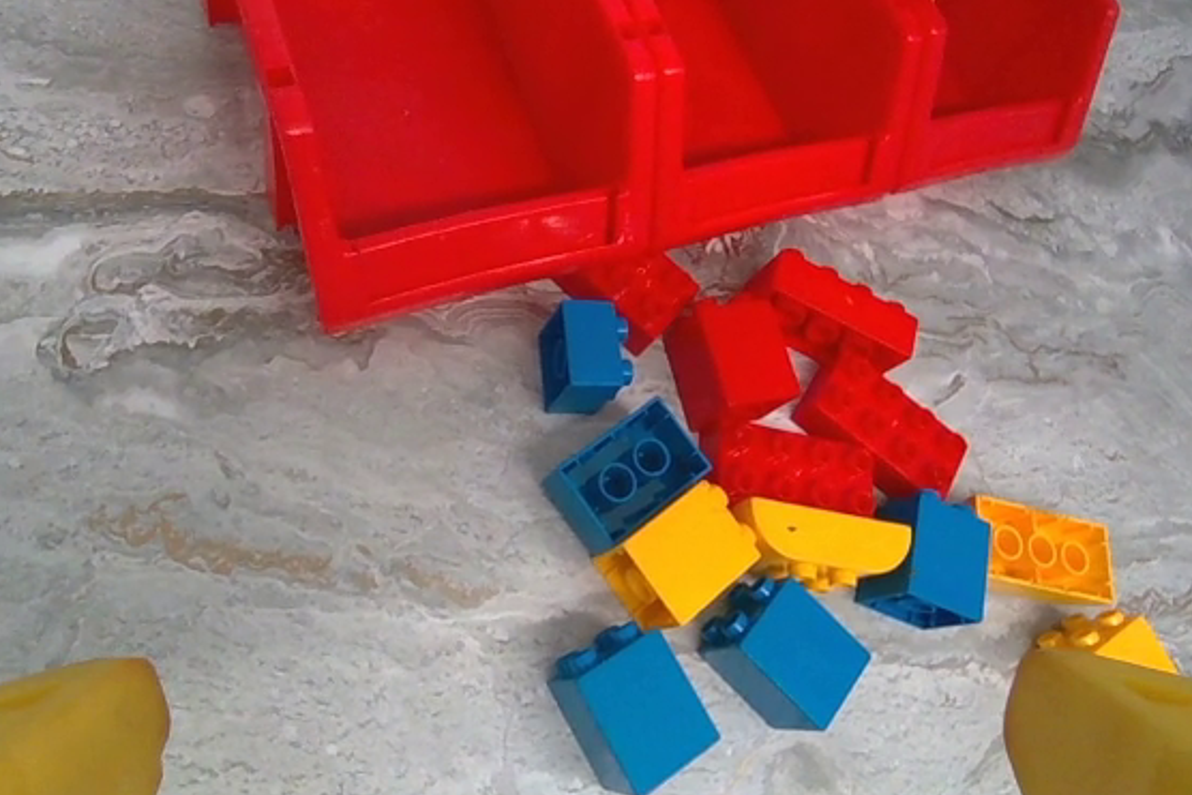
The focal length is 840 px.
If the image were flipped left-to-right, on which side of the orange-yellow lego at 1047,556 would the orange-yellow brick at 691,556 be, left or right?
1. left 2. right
2.

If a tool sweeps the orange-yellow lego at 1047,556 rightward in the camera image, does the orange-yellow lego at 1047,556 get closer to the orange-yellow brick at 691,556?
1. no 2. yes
1.

